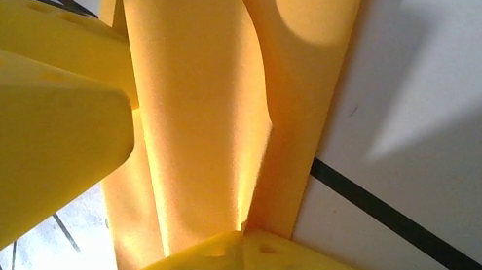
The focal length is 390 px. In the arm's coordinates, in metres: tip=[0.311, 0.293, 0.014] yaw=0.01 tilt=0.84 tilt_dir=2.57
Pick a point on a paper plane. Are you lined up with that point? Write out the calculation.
Paper plane: at (204, 67)
Going straight down, the gripper lands at: (252, 246)
Gap right in the image ≈ -0.003 m
Gap up in the image ≈ 0.045 m
Image right, in the arm's axes = (cos(yaw), sin(yaw)) = (cos(0.01), sin(0.01)) = (1.000, 0.010)
Image up, in the arm's axes = (-sin(yaw), cos(yaw)) = (-0.010, 1.000)
Move = gap right * image right + gap up * image up = -0.003 * (1.000, 0.010) + 0.045 * (-0.010, 1.000) = (-0.003, 0.045) m
Goal = tip + move = (0.311, 0.293) + (-0.003, 0.045) = (0.308, 0.338) m
Distance to move = sqrt((-0.003)^2 + 0.045^2) = 0.045 m
Lined up (within 0.02 m)? 0.045 >= 0.02, so no
